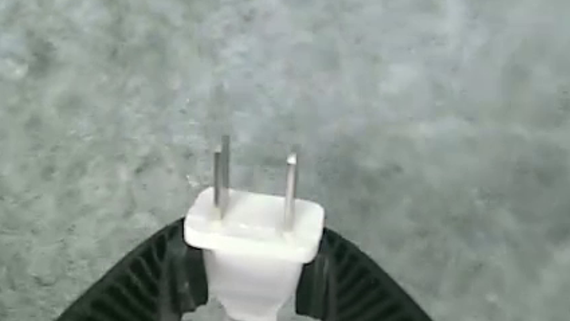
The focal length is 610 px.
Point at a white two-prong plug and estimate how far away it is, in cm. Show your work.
Position in the image: (258, 238)
Endpoints: (184, 228), (299, 275)
Span in pixels = √((299 − 184)² + (275 − 228)²) = 124 px
Real span ≈ 2.5 cm
Distance = focal length × real span ÷ span in pixels = 610 × 2.5 ÷ 124 = 12.3 cm
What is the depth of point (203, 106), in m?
0.171
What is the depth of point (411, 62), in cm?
17.0
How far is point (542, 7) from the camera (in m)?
0.165
